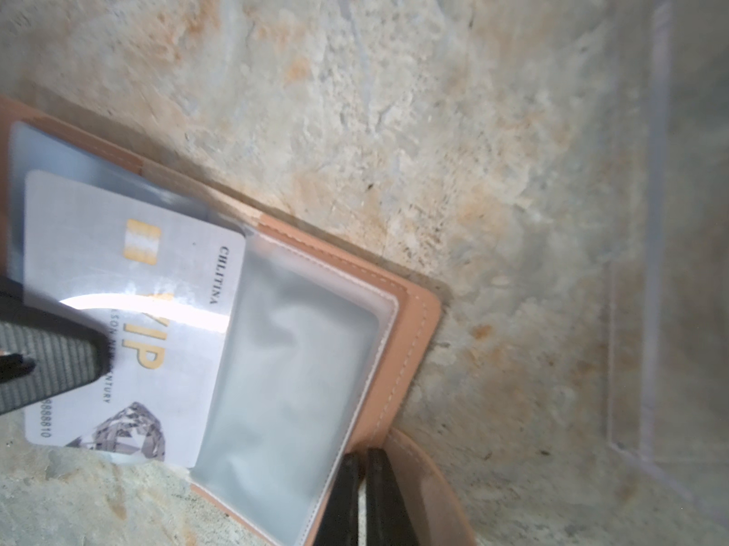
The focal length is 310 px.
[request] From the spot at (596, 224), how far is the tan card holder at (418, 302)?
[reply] 4.7 centimeters.
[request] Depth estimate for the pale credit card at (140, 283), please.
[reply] 9.4 centimeters.
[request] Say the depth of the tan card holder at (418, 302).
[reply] 8.6 centimeters.
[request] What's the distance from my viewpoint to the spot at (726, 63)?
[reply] 6.6 centimeters.
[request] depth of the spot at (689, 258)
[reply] 7.2 centimeters.
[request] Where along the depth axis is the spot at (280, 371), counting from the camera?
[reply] 9.7 centimeters.
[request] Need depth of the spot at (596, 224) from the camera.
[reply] 7.6 centimeters.
